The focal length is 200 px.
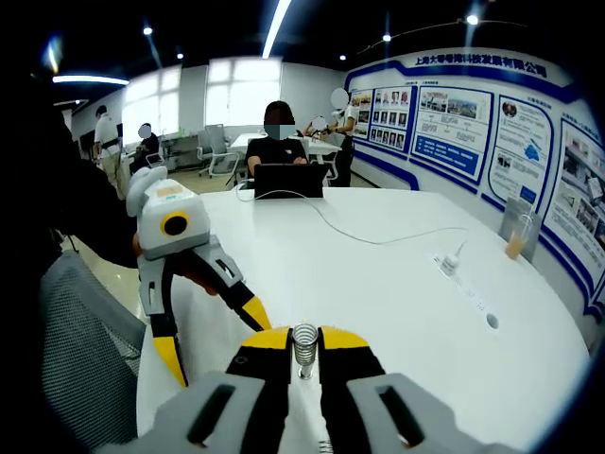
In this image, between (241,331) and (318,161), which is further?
(318,161)

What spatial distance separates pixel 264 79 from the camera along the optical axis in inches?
131.37

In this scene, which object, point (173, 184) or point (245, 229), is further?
point (245, 229)

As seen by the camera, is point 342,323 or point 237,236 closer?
point 342,323

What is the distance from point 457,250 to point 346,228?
1.109ft

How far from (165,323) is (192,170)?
15.013 feet

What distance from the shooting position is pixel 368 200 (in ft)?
2.246

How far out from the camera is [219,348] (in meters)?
0.208

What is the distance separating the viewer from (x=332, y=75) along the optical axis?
357.0 centimetres

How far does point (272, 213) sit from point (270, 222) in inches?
2.08

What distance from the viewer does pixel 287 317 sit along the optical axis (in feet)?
0.873

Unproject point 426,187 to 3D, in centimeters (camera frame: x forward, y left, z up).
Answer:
(224.1, -160.0, 61.3)

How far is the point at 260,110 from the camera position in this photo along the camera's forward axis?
12.138ft

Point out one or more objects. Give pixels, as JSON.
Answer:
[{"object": "cup", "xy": [515, 236]}, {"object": "spring", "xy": [303, 346]}]

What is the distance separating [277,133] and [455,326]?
4.094ft

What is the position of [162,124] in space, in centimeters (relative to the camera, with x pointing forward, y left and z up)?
(316.9, 329.9, 252.1)

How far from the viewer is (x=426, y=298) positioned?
0.992 feet

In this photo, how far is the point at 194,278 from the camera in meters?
0.216
